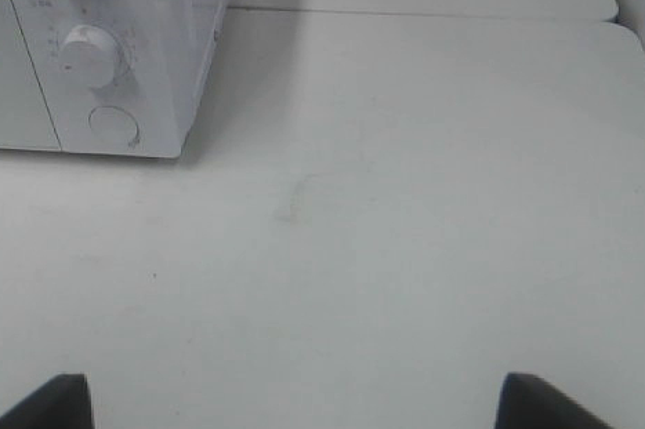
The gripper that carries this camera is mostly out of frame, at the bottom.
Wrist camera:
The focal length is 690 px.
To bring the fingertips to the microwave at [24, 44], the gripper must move 16.9 cm to the left, 3.3 cm up and 38.1 cm forward.
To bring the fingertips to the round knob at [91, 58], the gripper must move 12.0 cm to the left, 2.6 cm up and 35.9 cm forward.
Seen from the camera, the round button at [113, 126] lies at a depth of 50.7 cm.
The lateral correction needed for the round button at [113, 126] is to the left.
